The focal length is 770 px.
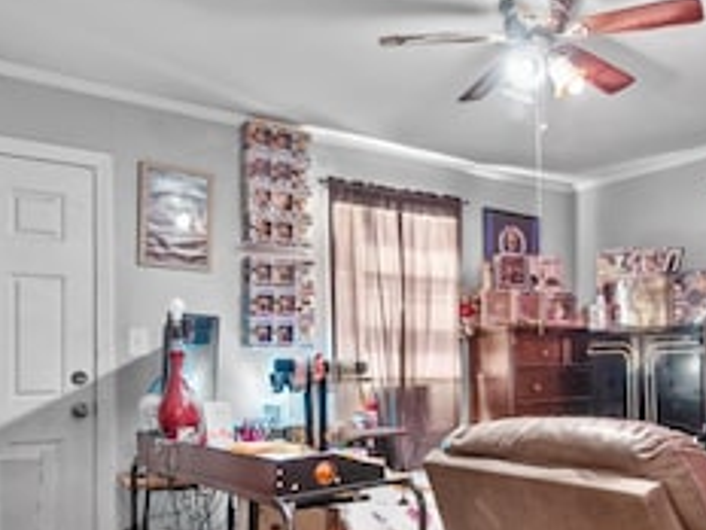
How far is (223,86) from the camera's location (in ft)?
12.8

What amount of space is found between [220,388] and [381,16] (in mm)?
2018

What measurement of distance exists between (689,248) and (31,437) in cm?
392

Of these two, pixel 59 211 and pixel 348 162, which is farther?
pixel 348 162

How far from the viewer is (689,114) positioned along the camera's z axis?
4149 millimetres

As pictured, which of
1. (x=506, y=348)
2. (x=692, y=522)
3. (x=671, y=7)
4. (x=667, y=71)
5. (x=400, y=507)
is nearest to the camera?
(x=692, y=522)

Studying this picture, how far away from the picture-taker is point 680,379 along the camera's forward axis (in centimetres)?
422

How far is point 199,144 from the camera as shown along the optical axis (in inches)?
165

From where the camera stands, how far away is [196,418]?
3011 millimetres

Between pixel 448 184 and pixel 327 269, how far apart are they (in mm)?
1129

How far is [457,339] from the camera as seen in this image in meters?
4.95

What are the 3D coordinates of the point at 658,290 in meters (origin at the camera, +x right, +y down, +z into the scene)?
(1.95, 0.18, 4.64)

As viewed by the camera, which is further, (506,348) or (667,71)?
(506,348)

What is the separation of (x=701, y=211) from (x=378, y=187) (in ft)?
6.79

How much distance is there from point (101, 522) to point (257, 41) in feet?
7.45

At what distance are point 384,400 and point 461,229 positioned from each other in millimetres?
1282

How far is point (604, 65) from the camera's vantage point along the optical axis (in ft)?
9.15

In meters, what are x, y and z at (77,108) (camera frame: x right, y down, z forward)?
(-1.24, -0.69, 3.90)

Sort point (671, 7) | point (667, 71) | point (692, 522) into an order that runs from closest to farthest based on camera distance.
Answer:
point (692, 522)
point (671, 7)
point (667, 71)

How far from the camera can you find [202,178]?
4.16m

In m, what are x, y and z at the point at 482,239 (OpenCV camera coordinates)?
(0.92, -0.15, 5.21)

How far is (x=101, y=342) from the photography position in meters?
3.77

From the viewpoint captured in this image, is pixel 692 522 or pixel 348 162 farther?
pixel 348 162
